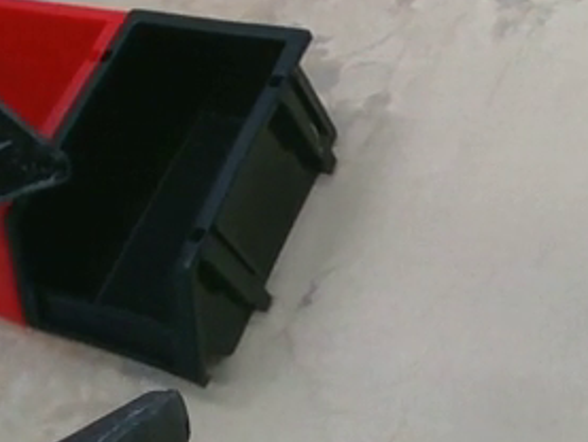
(1) camera fixed. does the black bin at (194, 137) move left or right to get centred horizontally?
Solution: Right.
(2) Can you confirm whether the black bin at (194, 137) is narrower than 7.5 cm? Return a boolean.
Solution: False
